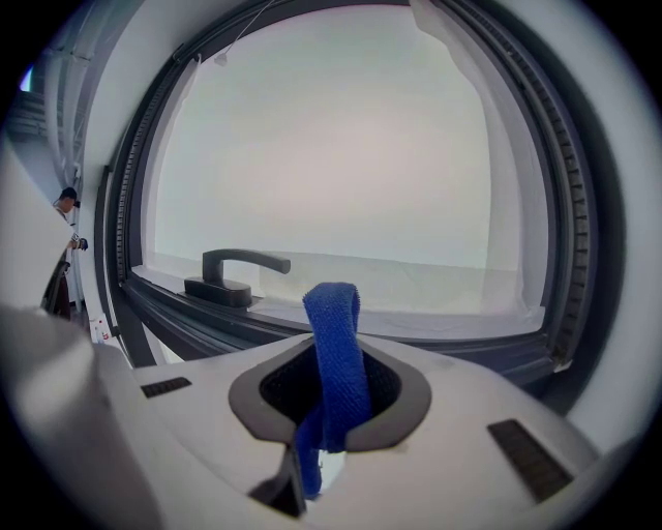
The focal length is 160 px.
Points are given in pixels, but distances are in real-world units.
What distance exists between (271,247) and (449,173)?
0.216 metres

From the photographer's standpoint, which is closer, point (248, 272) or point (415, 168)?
point (415, 168)

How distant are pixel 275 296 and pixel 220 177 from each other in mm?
198

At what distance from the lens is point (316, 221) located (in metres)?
0.165

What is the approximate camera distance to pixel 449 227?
0.135 m

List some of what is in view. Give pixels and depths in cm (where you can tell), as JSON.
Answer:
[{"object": "blue cloth", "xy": [334, 351]}, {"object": "handle", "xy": [244, 256], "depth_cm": 15.0}, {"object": "dark upright rail", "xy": [579, 228]}]

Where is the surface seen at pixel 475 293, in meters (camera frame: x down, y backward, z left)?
(0.036, -0.133, -0.154)

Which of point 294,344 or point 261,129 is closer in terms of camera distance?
point 294,344

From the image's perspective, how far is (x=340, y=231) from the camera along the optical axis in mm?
161

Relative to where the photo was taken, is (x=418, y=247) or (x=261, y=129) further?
(x=261, y=129)

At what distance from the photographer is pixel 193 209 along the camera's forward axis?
0.210 meters

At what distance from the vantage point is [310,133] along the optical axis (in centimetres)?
15.7

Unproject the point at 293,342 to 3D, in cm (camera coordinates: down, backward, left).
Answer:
(5.3, -9.2, 2.6)

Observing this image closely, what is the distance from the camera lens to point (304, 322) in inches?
5.47

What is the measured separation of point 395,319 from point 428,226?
0.098 meters

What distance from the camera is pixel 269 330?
124 mm

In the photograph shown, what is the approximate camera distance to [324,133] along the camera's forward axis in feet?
0.504

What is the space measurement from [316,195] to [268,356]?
0.153m
